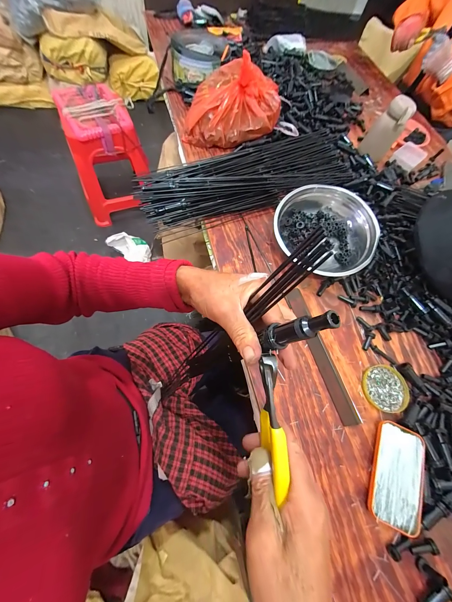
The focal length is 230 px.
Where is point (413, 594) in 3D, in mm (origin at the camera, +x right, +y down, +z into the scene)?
(270, 423, 333)

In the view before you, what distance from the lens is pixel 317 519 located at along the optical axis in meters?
0.171

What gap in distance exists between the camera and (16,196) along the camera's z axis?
4.920ft

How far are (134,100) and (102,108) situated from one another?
44.64 inches

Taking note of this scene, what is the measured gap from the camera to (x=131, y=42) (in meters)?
1.674

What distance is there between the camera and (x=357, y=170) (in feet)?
2.111

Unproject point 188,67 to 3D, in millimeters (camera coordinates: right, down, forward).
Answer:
(-118, -731, 721)

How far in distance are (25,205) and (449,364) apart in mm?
2212

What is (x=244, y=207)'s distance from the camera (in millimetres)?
568

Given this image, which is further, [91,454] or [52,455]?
[91,454]

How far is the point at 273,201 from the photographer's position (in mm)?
577

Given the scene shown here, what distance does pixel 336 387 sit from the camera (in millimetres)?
429

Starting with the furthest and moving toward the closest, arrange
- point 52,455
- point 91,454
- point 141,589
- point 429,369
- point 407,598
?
1. point 141,589
2. point 429,369
3. point 407,598
4. point 91,454
5. point 52,455

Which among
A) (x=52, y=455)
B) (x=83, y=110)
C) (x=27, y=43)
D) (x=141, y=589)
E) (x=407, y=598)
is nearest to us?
(x=52, y=455)

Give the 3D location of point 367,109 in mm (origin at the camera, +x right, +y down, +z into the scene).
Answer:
(517, -702, 846)

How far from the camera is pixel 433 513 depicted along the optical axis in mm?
359

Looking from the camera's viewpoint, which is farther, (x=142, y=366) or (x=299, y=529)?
(x=142, y=366)

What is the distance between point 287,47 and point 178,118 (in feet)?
1.950

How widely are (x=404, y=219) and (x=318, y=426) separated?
55.1 centimetres

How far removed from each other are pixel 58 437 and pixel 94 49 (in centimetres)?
246.9

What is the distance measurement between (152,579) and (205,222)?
0.849 metres

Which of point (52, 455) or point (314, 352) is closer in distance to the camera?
point (52, 455)

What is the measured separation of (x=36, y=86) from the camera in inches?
64.19
